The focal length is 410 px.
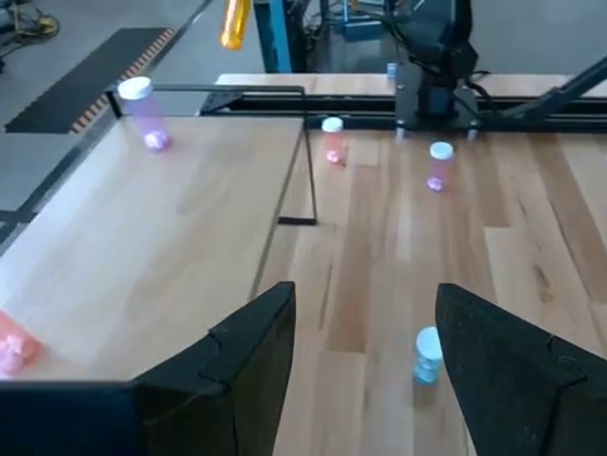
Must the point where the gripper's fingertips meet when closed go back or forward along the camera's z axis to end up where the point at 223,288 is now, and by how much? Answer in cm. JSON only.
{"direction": "forward", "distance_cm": 16.7}

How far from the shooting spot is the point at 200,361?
0.065 metres

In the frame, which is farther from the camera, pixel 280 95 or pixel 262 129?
pixel 280 95

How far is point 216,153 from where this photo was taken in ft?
1.248

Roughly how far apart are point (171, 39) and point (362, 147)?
309.3 centimetres

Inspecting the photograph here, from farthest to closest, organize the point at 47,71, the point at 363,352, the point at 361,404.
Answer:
the point at 47,71
the point at 363,352
the point at 361,404

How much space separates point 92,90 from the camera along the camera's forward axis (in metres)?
2.752

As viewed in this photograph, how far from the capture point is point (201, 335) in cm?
25.3

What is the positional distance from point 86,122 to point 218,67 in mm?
894

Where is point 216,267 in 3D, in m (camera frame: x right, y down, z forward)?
(-0.059, 0.028, 0.288)

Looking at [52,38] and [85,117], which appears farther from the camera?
[52,38]

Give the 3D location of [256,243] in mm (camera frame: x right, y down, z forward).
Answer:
(-33, 11, 299)

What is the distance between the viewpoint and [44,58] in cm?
319.2

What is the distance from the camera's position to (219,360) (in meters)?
0.065

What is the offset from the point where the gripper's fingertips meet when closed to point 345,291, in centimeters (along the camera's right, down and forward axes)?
(2.7, 4.9, 33.1)

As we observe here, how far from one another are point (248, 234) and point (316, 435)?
7.12 inches

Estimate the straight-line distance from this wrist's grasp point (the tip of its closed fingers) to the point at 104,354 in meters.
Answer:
0.205

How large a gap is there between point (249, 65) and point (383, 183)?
2521 mm

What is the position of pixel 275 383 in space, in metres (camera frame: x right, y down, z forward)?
(-0.006, 0.031, 0.082)

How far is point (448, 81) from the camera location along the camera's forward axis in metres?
0.570

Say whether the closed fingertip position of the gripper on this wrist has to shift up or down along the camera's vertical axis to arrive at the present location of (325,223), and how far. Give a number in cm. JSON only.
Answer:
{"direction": "up", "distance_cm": 2.5}

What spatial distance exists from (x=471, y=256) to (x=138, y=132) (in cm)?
37.7

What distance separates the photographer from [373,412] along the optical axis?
0.349m

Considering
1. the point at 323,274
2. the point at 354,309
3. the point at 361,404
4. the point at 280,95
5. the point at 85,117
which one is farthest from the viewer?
the point at 85,117

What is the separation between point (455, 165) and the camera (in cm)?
56.2

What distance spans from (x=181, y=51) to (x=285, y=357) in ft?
11.133

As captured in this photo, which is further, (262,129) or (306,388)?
(262,129)
